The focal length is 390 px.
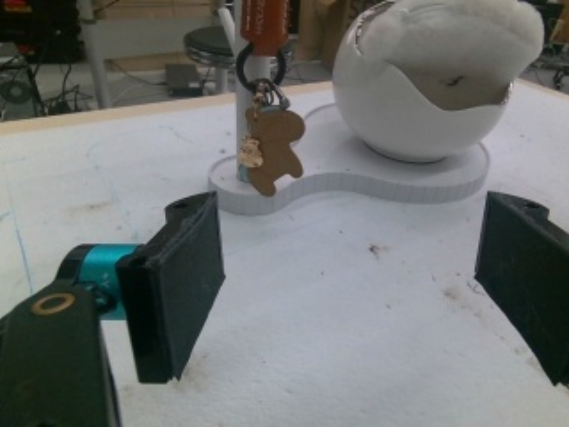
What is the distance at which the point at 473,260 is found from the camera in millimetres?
232

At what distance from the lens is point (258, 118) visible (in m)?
0.228

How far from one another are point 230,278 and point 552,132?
41.9 centimetres

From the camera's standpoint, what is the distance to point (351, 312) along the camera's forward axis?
19.5cm

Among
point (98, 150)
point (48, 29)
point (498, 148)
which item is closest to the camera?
point (98, 150)

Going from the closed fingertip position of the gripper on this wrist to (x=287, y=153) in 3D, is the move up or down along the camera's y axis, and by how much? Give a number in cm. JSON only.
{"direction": "up", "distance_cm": 4.4}

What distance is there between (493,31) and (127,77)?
2303 millimetres

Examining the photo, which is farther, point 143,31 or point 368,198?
point 143,31

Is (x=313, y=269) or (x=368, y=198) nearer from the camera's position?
(x=313, y=269)

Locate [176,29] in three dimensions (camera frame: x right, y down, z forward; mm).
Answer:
(-465, -802, 1720)

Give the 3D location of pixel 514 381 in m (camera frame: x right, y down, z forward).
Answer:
(0.105, 0.077, 0.166)

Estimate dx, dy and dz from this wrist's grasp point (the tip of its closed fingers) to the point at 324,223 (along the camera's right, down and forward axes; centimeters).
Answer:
(0.7, -0.1, 14.1)

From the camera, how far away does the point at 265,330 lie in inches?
7.25

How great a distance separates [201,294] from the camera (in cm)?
9.1

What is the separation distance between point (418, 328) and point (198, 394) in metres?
0.107

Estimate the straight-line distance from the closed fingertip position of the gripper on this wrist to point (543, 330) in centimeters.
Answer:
5.3

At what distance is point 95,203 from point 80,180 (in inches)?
1.25

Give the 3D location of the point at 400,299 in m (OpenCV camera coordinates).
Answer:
(0.063, 0.046, 0.203)

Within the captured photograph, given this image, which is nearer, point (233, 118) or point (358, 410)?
point (358, 410)

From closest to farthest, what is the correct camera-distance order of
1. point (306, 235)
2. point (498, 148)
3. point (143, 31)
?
point (306, 235)
point (498, 148)
point (143, 31)

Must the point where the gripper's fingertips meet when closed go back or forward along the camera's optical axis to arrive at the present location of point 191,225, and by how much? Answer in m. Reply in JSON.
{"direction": "back", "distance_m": 0.025}

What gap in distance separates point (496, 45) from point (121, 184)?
26.3 cm

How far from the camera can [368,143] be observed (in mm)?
299

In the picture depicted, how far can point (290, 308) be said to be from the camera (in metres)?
0.194

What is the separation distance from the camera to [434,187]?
0.276 meters

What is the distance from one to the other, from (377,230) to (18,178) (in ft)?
0.796

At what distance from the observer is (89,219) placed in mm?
242
